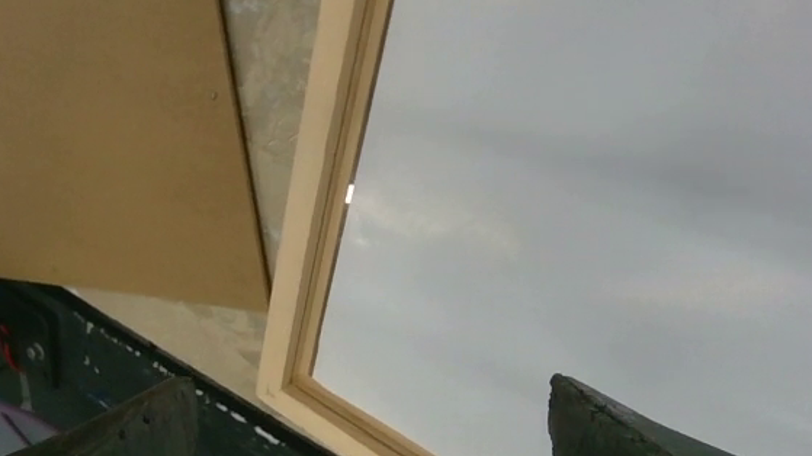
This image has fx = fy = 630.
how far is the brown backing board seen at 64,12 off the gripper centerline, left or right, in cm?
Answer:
16.8 cm to the left
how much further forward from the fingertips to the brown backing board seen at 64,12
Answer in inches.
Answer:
10.1 in
